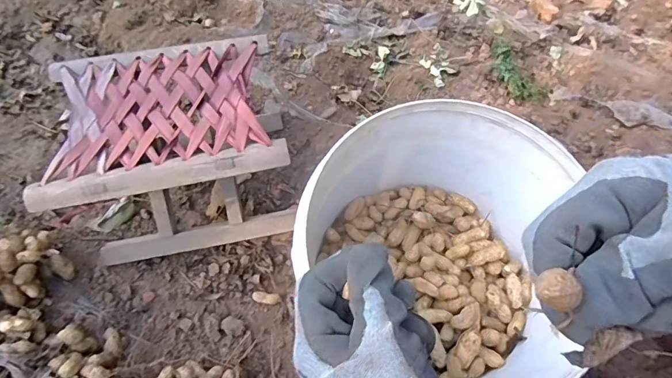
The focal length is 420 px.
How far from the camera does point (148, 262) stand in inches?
23.13

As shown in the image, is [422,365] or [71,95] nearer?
[422,365]

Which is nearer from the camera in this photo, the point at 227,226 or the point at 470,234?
the point at 470,234

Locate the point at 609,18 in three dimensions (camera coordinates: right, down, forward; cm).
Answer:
(67.0, -41.6, 102.2)

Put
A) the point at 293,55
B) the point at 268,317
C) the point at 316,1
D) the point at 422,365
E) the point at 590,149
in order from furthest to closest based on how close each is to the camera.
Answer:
the point at 316,1 > the point at 293,55 > the point at 590,149 > the point at 268,317 > the point at 422,365

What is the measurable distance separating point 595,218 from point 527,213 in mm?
301

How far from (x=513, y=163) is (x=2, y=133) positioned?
0.836 metres

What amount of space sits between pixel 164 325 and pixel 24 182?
35.7 centimetres

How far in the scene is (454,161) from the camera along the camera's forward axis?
0.461 m

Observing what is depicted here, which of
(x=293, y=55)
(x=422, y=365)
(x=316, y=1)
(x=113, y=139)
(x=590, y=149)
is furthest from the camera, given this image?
(x=316, y=1)

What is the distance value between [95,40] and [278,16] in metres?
0.363

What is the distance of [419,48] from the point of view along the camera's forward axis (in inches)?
33.59

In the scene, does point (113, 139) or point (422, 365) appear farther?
point (113, 139)

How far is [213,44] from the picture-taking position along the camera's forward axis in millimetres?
543

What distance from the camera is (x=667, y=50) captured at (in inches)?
36.90

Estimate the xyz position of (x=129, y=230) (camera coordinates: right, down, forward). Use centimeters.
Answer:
(-31.0, 6.2, 62.5)

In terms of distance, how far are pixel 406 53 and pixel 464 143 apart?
47.2 centimetres

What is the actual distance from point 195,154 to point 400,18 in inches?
25.19

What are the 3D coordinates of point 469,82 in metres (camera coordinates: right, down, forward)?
(0.258, -0.204, 0.804)

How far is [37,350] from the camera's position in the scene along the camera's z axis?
40.9cm

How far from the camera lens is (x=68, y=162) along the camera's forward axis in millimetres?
456

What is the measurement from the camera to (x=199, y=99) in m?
0.491

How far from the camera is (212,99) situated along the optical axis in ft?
1.610
